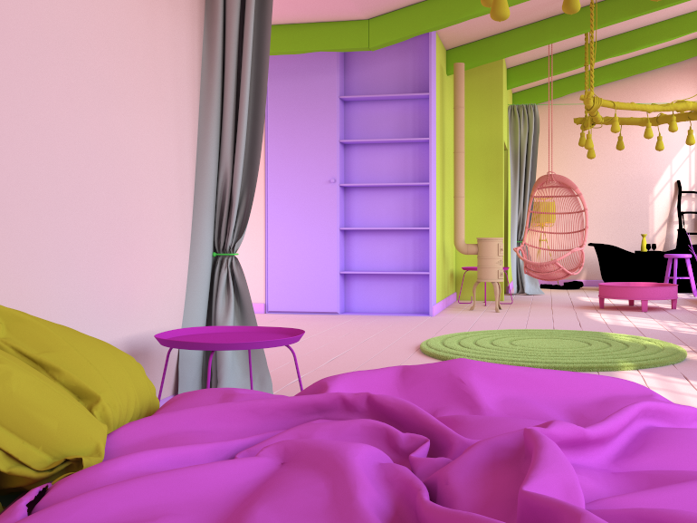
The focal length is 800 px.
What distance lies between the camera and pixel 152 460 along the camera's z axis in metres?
1.62

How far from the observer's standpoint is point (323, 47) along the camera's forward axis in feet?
25.5

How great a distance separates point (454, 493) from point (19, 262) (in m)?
1.85

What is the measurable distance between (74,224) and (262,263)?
586 centimetres

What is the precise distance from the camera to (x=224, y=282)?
4.03 metres

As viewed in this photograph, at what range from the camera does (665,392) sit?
428 centimetres

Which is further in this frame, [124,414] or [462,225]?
[462,225]

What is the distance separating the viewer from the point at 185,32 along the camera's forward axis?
12.7 feet

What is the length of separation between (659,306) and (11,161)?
836cm

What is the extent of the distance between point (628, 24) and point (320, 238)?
17.4 ft

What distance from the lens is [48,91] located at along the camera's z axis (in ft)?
9.28

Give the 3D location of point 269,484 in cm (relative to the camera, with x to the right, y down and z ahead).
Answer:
(-14, 41, 149)

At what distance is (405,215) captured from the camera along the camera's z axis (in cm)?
869

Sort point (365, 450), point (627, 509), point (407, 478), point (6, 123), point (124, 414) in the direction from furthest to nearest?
point (6, 123) > point (124, 414) > point (365, 450) > point (407, 478) > point (627, 509)

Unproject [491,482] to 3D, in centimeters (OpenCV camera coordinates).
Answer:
(25, 39, 143)

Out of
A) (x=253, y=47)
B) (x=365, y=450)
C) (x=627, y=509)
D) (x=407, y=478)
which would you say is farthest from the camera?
(x=253, y=47)

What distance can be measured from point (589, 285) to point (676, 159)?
249 cm

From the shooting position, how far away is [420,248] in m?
8.66

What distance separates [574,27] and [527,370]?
784 centimetres

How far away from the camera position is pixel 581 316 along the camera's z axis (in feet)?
27.3

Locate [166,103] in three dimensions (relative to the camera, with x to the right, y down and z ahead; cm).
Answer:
(-83, -72, 368)

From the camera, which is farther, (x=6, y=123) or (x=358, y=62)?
(x=358, y=62)

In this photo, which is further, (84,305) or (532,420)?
(84,305)
